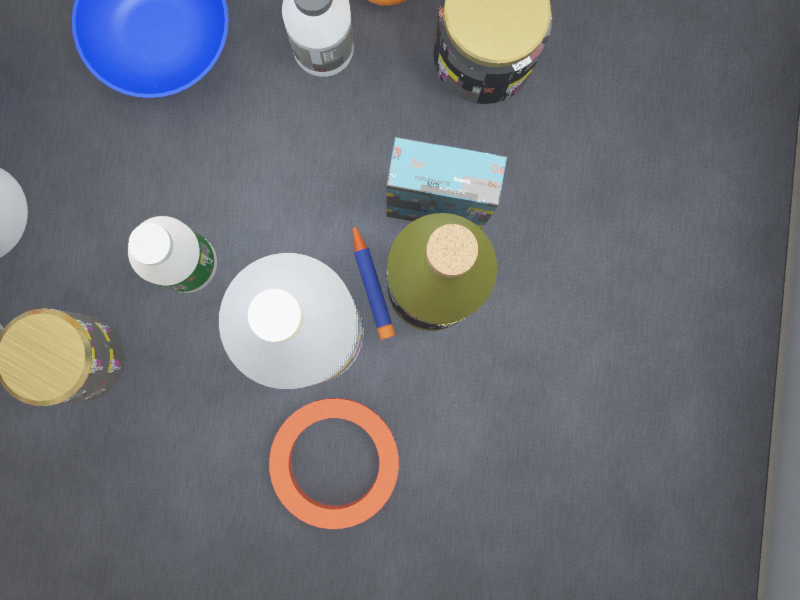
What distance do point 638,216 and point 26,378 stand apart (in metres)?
0.522

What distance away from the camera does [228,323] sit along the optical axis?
2.188 feet

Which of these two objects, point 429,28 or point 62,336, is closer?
point 62,336

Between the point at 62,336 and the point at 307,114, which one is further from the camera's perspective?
the point at 307,114

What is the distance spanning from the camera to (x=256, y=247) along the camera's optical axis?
92.0 centimetres

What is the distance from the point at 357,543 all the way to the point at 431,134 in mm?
359

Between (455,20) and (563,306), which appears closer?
(455,20)

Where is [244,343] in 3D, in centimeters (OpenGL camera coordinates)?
(-9.6, -2.7, -65.2)

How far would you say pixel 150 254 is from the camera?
773mm

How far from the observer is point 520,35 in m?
0.811

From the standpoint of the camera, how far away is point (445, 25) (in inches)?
32.29

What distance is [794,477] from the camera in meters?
0.870

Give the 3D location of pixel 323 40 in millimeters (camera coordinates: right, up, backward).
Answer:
(-60, 203, -832)

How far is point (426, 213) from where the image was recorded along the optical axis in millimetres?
862

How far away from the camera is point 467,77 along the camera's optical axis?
2.809ft

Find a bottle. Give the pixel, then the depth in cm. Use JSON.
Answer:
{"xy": [440, 271], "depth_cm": 61.8}

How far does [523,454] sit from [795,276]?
281 mm

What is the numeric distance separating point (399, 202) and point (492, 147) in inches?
5.50
